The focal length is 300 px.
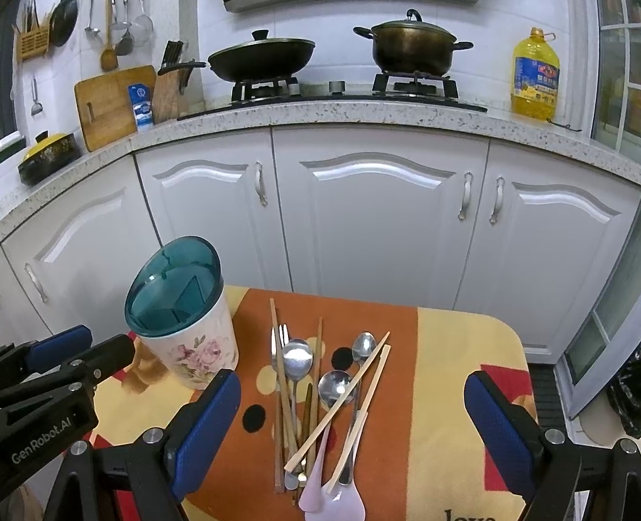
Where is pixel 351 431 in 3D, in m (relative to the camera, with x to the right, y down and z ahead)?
(0.028, 0.165, 0.252)

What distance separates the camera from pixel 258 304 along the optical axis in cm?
44.0

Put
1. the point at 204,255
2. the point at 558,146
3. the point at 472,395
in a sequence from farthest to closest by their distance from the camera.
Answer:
the point at 558,146 > the point at 204,255 > the point at 472,395

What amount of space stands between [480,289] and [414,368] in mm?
457

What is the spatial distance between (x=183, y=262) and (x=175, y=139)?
490mm

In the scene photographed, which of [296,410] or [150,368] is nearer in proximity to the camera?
[296,410]

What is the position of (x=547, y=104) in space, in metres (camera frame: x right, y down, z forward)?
(0.719, -0.547, 0.660)

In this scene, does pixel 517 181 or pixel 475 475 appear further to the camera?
pixel 517 181

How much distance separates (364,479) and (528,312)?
2.276 ft

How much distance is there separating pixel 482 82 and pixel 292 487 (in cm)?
121.2

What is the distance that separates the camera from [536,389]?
737 millimetres

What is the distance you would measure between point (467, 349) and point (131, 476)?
0.377 m

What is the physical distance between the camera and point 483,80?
0.806m

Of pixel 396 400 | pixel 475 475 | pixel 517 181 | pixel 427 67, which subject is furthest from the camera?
pixel 427 67

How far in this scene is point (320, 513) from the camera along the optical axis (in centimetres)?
18.9

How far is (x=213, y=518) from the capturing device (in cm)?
18.7

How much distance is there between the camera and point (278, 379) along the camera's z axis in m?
0.318

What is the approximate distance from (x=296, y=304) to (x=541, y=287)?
0.624m

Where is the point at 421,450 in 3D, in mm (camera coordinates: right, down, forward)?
(97, 186, 237)

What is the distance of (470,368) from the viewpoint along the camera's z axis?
1.021 ft

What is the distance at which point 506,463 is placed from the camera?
62 mm

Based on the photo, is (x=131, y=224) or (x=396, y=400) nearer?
(x=396, y=400)

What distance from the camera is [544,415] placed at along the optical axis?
0.654 metres
